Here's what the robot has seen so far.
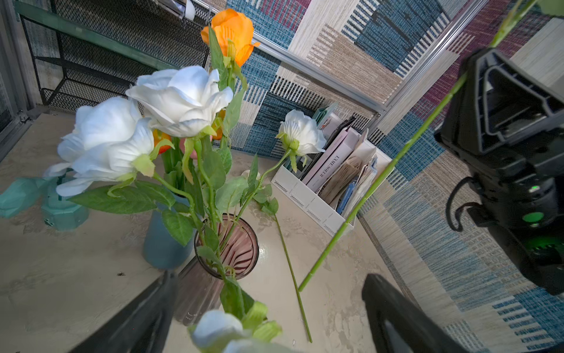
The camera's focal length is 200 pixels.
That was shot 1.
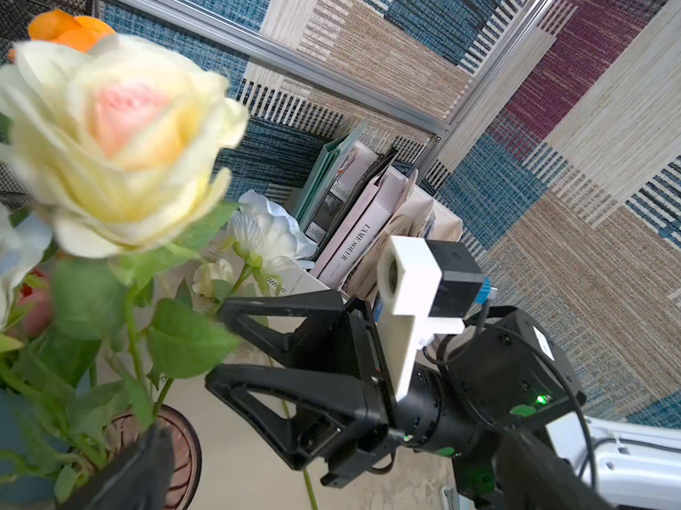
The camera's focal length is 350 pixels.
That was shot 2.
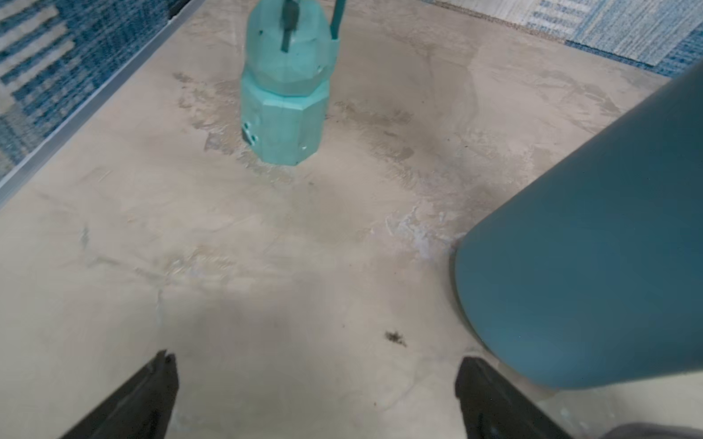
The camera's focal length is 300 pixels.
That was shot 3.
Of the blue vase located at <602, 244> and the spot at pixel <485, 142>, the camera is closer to the blue vase located at <602, 244>.
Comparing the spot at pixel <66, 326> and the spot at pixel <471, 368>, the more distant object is the spot at pixel <66, 326>.
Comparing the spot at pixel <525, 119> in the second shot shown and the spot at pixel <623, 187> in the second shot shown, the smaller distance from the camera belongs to the spot at pixel <623, 187> in the second shot shown.
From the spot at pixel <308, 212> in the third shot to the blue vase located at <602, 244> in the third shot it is 14.9 cm.
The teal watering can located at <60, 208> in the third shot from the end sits 34.9 cm from the camera.
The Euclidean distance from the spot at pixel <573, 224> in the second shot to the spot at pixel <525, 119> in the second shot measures 25.0 cm.
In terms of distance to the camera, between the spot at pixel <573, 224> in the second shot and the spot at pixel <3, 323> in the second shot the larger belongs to the spot at pixel <573, 224> in the second shot.
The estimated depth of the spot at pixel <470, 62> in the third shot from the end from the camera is 16.1 cm.
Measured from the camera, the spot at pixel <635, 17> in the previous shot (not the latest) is 64.7 cm away.
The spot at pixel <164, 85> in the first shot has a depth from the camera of 14.3 cm.
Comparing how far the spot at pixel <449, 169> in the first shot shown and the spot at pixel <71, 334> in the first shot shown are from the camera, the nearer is the spot at pixel <71, 334> in the first shot shown.
